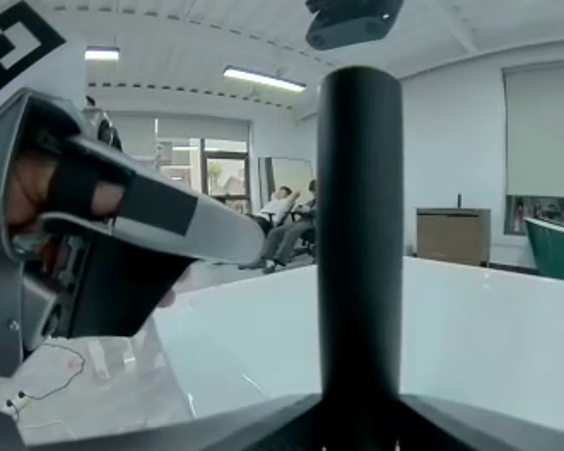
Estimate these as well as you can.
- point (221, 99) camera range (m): 4.8
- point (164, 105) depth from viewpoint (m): 4.4
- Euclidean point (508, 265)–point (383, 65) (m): 3.3
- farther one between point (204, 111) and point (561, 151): point (204, 111)
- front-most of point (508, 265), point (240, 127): point (508, 265)
